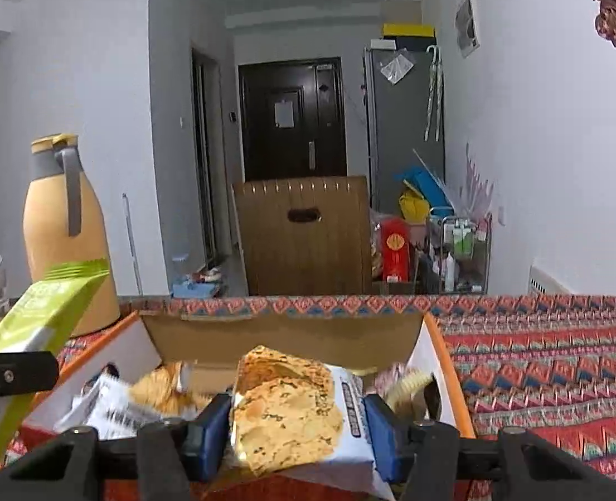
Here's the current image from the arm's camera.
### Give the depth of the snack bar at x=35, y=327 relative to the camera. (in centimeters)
17.0 cm

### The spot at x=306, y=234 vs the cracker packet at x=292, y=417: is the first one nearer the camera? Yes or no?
no

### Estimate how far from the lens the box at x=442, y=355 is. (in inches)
12.4 in

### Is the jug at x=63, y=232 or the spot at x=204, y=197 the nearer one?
the jug at x=63, y=232

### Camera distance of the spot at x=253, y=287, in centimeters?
117.7 cm

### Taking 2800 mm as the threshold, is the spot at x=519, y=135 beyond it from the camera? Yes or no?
no

